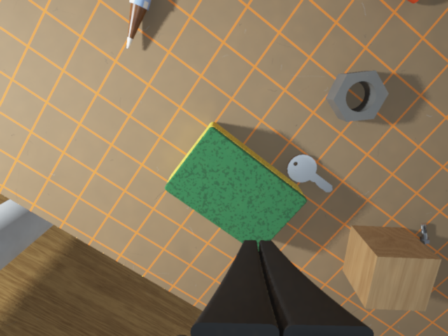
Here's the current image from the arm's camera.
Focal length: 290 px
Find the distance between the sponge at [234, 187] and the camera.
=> Approximately 24.7cm.
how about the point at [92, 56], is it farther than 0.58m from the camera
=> no
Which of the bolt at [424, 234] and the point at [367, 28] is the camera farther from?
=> The bolt at [424, 234], I'd say.
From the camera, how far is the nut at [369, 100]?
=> Its depth is about 24.6cm.
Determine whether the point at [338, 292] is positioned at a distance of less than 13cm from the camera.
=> no
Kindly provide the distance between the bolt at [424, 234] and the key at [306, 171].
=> Somewhere around 13.8cm.
